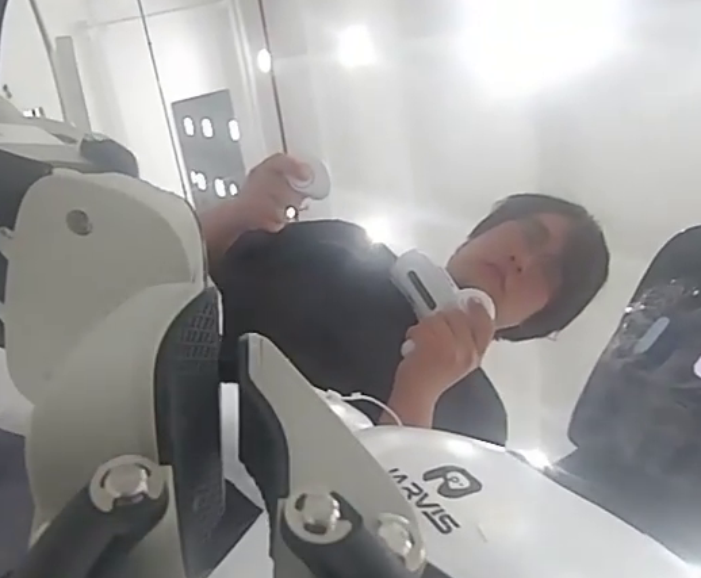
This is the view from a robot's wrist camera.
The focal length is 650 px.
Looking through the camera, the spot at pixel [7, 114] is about 187 mm away.
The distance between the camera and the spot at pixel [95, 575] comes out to 75 mm.
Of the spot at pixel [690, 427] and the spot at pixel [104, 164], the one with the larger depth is the spot at pixel [690, 427].
